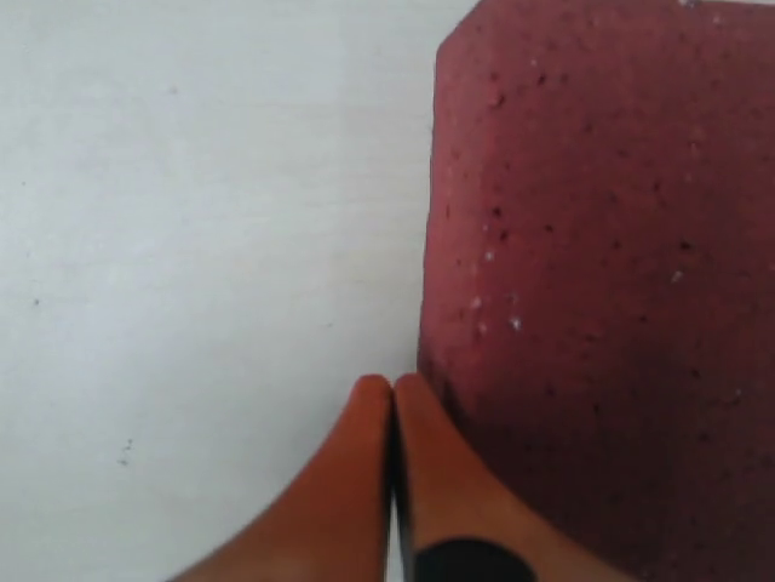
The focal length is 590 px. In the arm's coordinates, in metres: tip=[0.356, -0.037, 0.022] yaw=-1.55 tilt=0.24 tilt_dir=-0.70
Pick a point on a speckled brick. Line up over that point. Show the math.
Speckled brick: at (598, 332)
Spot straight below the gripper: (373, 370)
Offset right in the image ≈ 0.031 m
Offset up in the image ≈ 0.023 m
Image right, in the arm's axes = (cos(yaw), sin(yaw)) = (cos(-1.55), sin(-1.55)) = (0.021, -1.000)
Image up, in the arm's axes = (-sin(yaw), cos(yaw)) = (1.000, 0.021)
Move = offset right × image right + offset up × image up = 0.031 × (0.021, -1.000) + 0.023 × (1.000, 0.021) = (0.024, -0.031) m
Goal = tip + move = (0.356, -0.037) + (0.024, -0.031) = (0.380, -0.068) m
Length of the move = √(0.024² + (-0.031)²) = 0.039 m
Lined up to begin with (within 0.02 m)? 0.039 ≥ 0.02, so no
